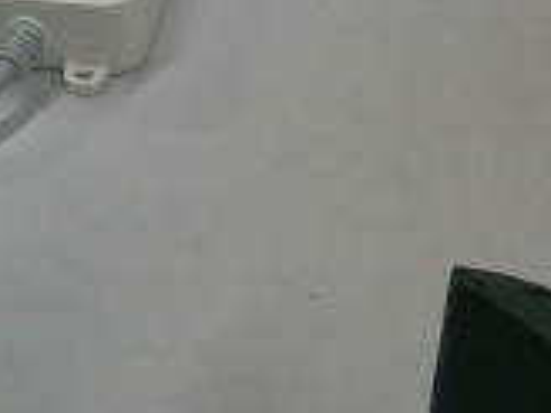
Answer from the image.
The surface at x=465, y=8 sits 276 millimeters from the camera.
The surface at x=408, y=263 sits 205 millimeters from the camera.
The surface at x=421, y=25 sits 269 millimeters from the camera.
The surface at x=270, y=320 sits 189 millimeters from the camera.
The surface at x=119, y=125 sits 226 millimeters from the camera.
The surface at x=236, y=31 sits 259 millimeters from the camera.
